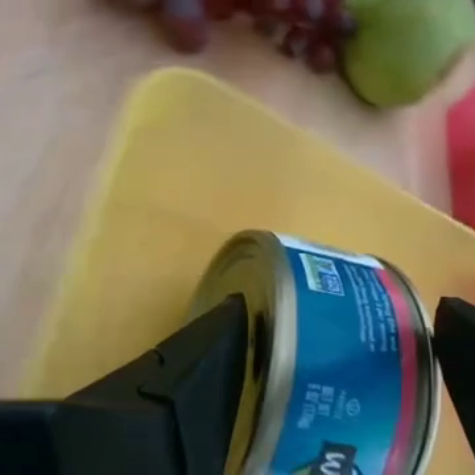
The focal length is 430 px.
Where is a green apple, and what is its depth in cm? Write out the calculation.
Location: (414, 34)
Edges: (343, 53), (459, 53)
Size in pixels = 459 − 343 = 116 px
Real size ≈ 6.5 cm
Depth = focal length × real size / size in pixels = 430 × 6.5 / 116 = 24.1 cm
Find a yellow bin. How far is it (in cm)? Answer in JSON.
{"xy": [214, 172], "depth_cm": 18.0}
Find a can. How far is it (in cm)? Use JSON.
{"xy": [338, 414], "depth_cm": 8.9}
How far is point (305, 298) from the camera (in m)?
0.094
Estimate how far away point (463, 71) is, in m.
0.361
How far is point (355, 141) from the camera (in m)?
0.245
